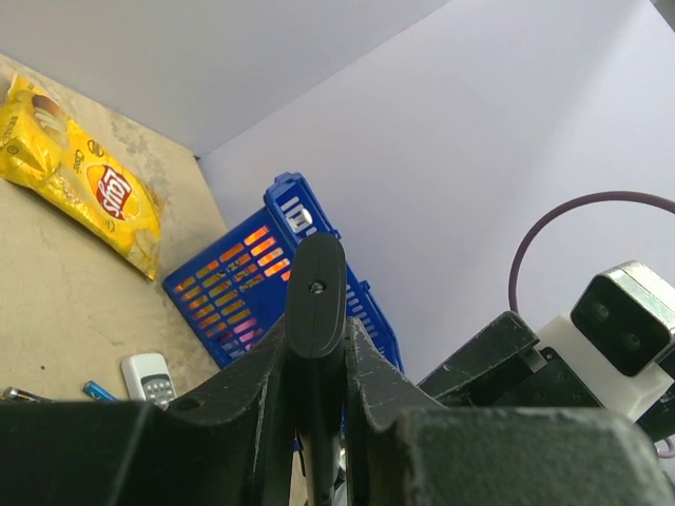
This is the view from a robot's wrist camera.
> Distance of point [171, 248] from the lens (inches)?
I'd estimate 25.1 in.
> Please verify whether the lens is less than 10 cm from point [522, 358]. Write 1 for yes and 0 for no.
0
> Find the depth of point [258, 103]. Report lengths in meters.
It's roughly 0.869 m from the lens.
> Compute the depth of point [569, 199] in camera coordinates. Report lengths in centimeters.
Close to 78.5 cm.
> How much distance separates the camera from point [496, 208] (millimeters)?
Approximately 812 mm.
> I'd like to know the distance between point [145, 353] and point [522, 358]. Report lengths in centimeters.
I get 42.2 cm.
